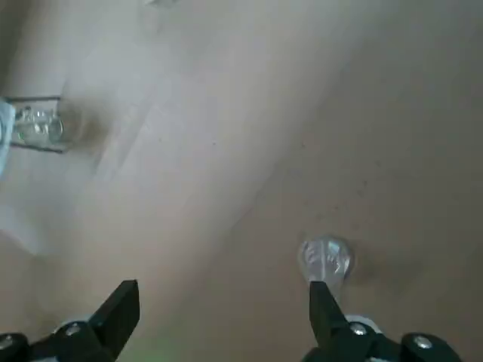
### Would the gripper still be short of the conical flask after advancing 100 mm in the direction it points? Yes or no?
Yes.

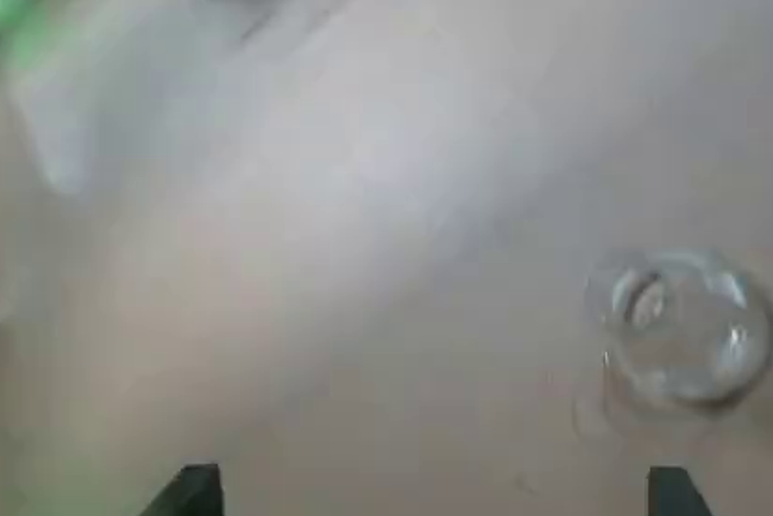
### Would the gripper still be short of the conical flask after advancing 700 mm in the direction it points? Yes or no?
No.

